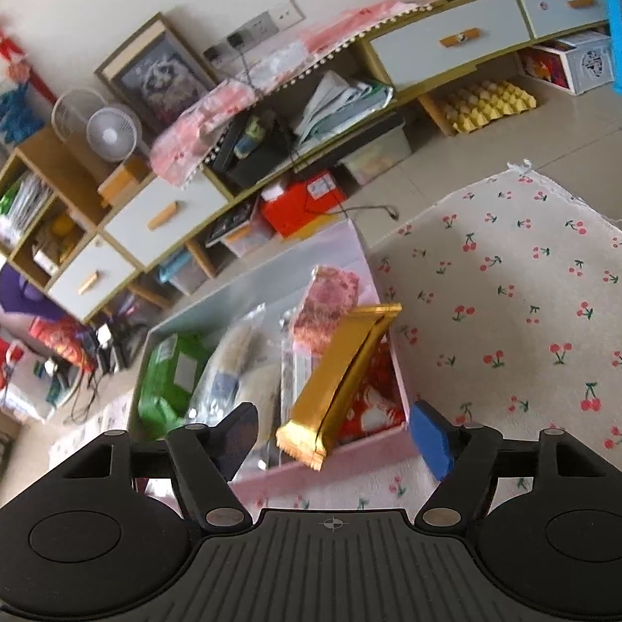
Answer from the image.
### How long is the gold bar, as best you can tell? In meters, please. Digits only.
0.105

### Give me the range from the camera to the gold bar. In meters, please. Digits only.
0.198

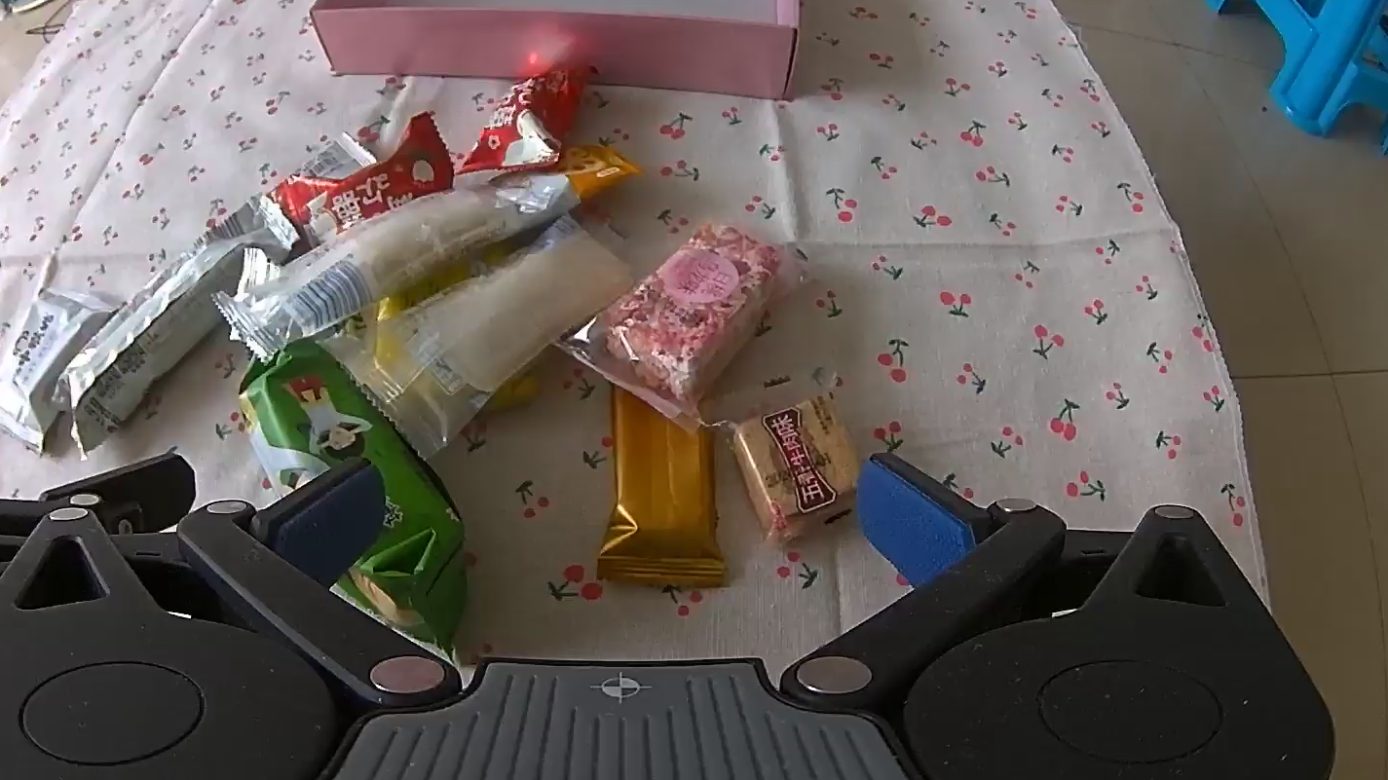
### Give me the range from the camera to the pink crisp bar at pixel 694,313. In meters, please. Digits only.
0.244

